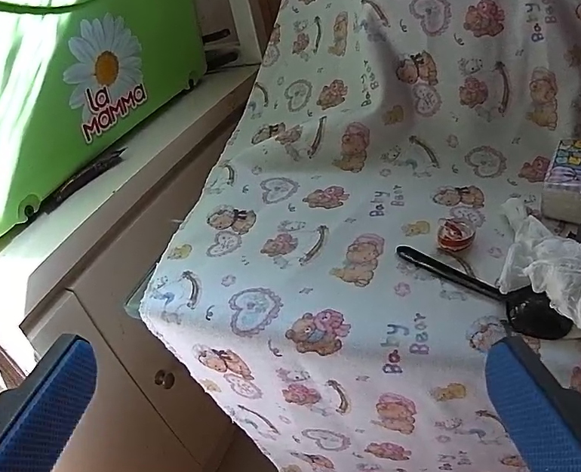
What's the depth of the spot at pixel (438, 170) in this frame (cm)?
It's about 35 cm away.
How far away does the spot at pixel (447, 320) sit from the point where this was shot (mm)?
It's roughly 232 mm from the lens.
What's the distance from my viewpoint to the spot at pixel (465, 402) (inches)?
About 9 in from the camera.
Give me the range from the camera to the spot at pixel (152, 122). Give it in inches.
20 in, roughly.
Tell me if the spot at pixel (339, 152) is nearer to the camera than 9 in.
No
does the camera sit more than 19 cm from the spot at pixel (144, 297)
Yes
